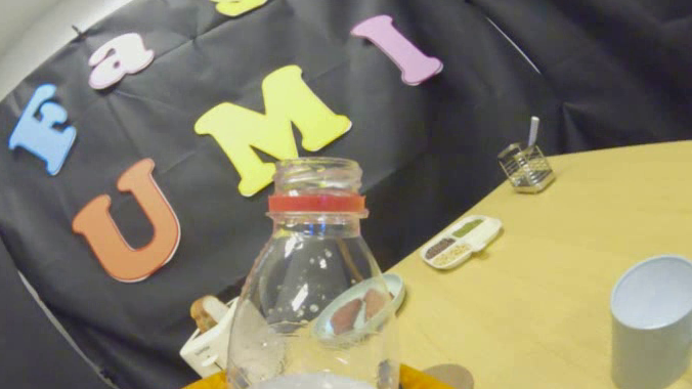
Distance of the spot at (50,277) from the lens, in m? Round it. About 0.65 m.
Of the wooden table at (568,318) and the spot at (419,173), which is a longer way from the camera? The spot at (419,173) is deeper.
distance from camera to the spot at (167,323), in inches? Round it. About 28 in.
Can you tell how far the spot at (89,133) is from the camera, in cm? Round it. About 78 cm.
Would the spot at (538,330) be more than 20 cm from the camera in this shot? Yes.
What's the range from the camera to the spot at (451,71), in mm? About 945 mm from the camera.
